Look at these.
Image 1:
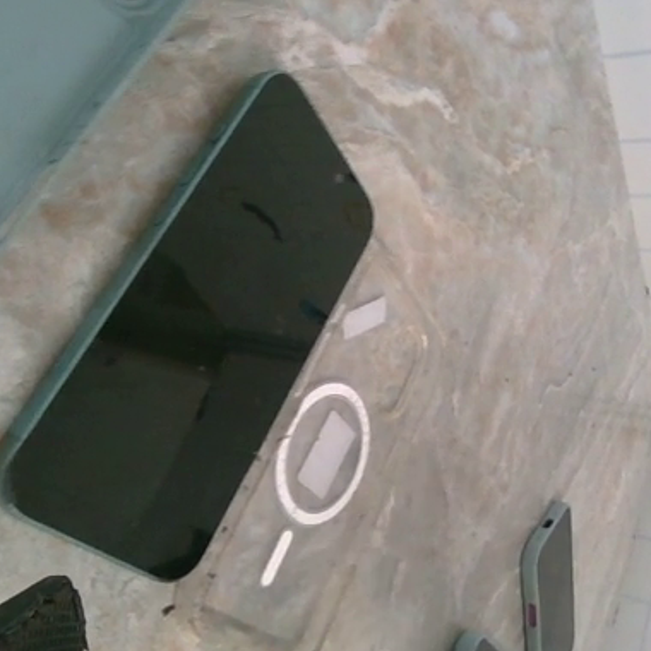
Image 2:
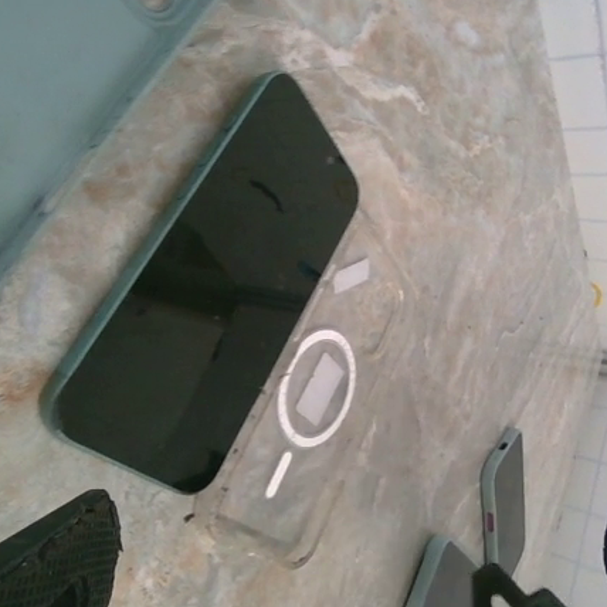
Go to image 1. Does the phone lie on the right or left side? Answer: left
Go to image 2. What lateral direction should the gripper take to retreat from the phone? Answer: right
